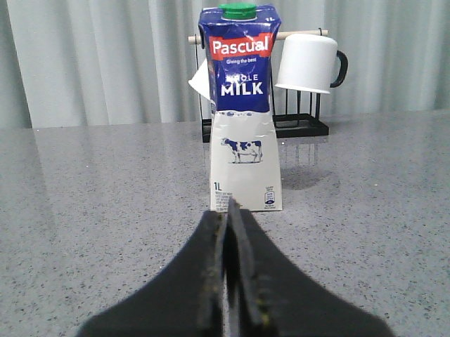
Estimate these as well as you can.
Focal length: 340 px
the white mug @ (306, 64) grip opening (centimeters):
8.6
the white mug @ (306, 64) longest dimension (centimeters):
12.0
